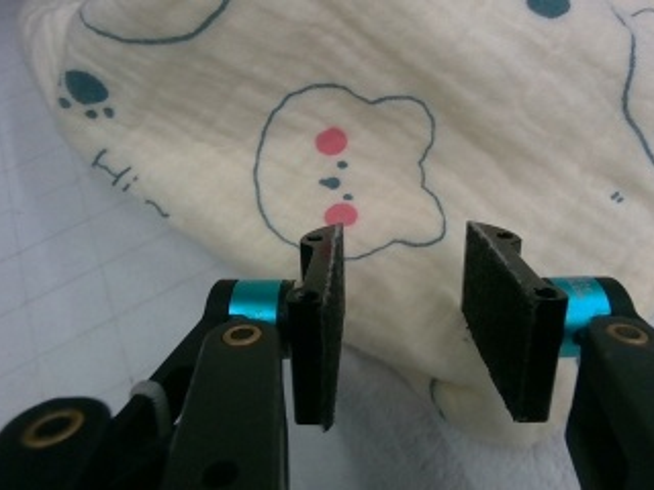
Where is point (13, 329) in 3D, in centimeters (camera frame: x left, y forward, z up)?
(9.4, 14.0, -2.6)

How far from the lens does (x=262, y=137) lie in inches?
5.66

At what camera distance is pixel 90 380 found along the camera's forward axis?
0.420 ft

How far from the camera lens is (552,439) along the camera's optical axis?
0.097m

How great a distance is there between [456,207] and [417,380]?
0.176 ft

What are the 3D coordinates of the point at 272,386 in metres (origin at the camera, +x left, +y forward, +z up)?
(0.007, 0.058, -0.018)

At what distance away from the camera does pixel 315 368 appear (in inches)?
2.84

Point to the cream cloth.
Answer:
(499, 123)

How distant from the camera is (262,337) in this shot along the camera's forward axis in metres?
0.069

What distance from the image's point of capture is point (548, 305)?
0.067 metres

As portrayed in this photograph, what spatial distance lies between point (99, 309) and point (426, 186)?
0.106m

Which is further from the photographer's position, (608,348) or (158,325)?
(158,325)

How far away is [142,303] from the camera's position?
137 millimetres

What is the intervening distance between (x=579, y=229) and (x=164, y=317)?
0.407ft

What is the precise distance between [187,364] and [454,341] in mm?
60

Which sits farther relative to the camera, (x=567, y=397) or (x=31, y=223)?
(x=31, y=223)

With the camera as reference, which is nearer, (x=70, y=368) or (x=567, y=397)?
(x=567, y=397)

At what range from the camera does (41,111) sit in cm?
18.5
